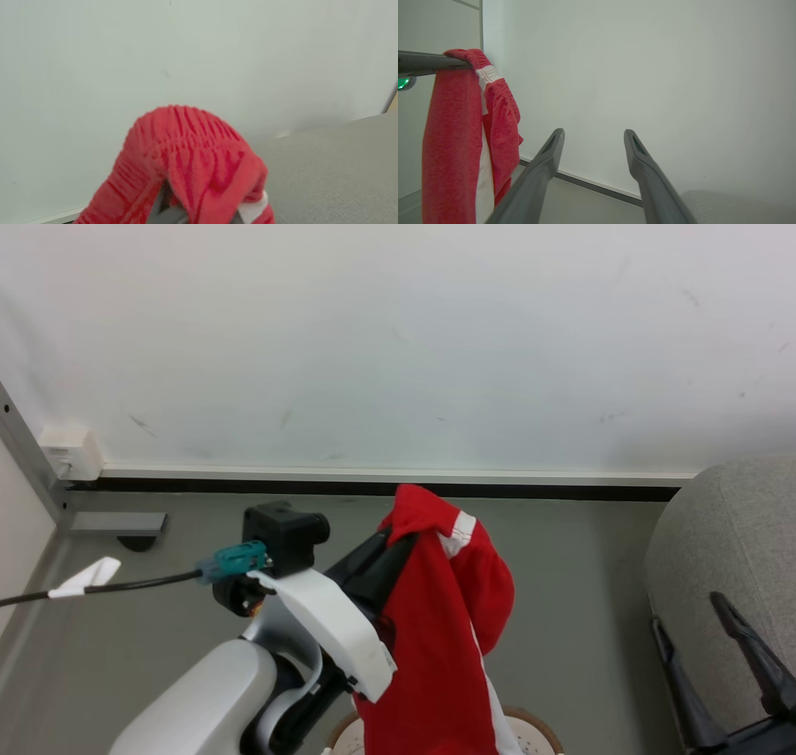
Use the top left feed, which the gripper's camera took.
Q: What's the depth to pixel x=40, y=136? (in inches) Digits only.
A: 26.1
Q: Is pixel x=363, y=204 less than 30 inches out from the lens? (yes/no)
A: yes
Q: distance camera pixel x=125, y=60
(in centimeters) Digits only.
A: 71.1
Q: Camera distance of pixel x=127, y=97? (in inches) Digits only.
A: 29.7
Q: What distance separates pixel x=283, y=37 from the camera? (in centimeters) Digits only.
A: 99.2
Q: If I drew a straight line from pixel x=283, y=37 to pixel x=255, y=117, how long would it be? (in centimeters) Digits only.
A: 27.0
